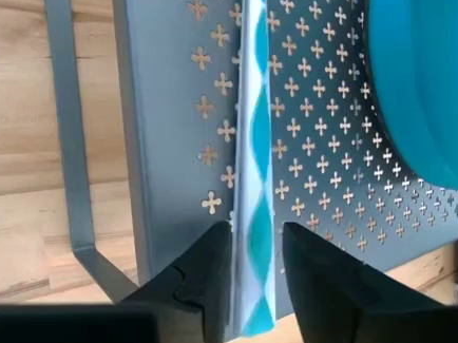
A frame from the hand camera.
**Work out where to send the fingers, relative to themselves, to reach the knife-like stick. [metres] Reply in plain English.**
It needs 0.001 m left, 0.014 m up and 0.010 m forward.

